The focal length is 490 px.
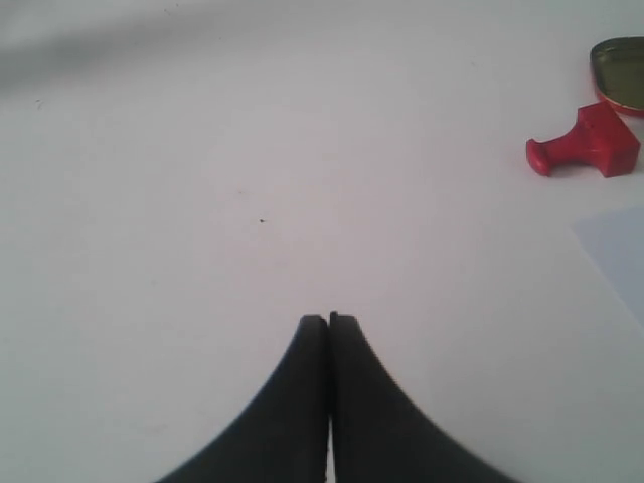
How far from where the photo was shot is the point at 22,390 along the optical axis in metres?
0.24

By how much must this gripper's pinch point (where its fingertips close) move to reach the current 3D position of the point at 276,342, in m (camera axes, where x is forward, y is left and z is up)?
(0.123, 0.023, -0.029)

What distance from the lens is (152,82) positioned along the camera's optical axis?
436mm

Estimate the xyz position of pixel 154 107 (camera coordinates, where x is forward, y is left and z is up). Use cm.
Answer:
(40.7, 13.5, 9.1)

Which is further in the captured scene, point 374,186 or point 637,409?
point 374,186

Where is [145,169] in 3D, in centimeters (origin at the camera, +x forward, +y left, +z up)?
(35.2, 12.4, 3.5)

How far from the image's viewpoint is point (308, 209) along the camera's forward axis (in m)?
0.30

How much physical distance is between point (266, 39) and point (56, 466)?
0.37 m

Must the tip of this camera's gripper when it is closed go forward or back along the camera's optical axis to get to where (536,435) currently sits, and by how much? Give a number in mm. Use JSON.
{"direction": "forward", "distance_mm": 79}

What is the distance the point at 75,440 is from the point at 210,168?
0.18 m

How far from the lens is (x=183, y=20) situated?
0.52 meters

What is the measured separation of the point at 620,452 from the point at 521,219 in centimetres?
12.1

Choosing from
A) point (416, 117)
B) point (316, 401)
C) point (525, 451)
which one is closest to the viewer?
point (316, 401)

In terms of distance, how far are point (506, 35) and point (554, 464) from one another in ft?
1.06

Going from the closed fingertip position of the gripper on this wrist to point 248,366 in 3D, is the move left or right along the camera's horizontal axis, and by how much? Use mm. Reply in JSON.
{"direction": "left", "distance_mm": 36}

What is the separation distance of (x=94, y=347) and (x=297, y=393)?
211 mm

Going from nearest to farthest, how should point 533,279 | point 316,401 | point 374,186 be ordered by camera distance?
point 316,401
point 533,279
point 374,186

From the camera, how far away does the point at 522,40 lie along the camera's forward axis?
0.39 metres

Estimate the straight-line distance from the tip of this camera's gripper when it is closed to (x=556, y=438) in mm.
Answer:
131

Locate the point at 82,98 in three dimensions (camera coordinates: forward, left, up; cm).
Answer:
(43.2, 20.6, 10.5)

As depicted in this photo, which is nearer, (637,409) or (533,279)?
(637,409)

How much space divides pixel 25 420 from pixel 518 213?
0.27 m

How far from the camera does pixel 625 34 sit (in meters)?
0.37

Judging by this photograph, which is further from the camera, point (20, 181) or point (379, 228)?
point (20, 181)

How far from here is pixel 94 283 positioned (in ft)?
0.94

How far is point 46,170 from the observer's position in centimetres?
36.7

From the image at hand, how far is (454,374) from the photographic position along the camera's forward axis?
0.22 metres
